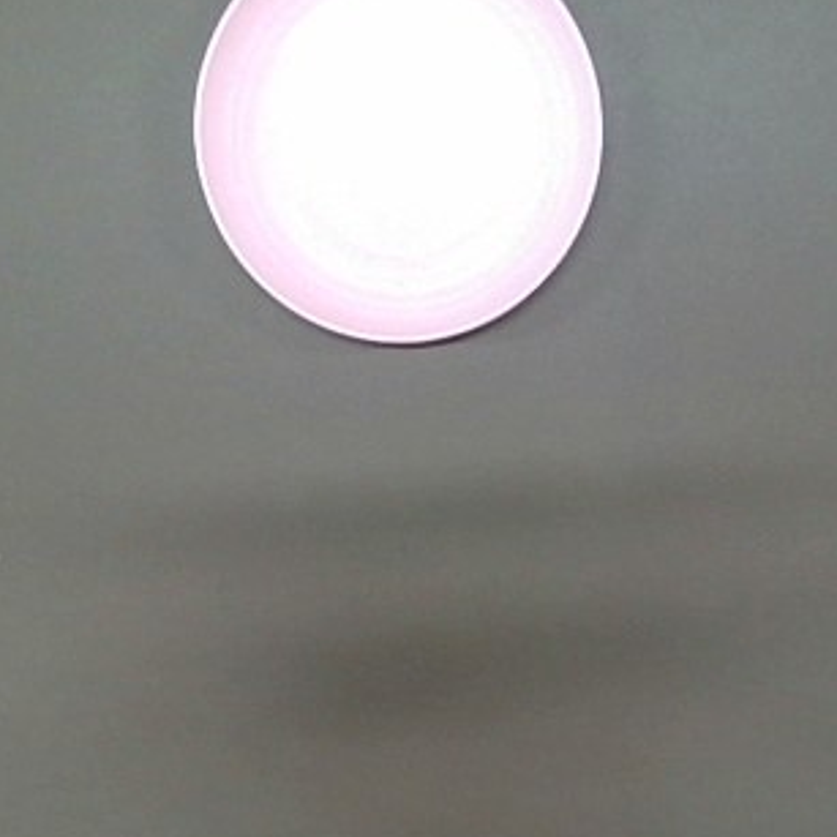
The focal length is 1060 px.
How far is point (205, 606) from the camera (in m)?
0.588
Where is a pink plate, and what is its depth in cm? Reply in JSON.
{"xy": [396, 113], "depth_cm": 51.8}
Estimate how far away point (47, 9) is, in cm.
51.8
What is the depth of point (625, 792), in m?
0.609
